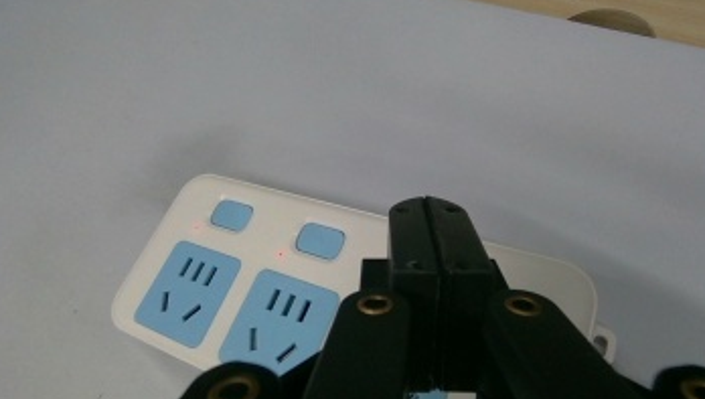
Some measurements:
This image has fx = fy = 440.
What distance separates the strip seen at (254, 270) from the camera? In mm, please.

161 millimeters

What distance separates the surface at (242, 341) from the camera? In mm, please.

149 millimeters

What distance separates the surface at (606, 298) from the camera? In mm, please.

147 millimeters

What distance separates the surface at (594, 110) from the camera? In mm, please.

180 millimeters

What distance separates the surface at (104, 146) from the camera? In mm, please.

271 millimeters

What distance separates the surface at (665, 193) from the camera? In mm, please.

156 millimeters

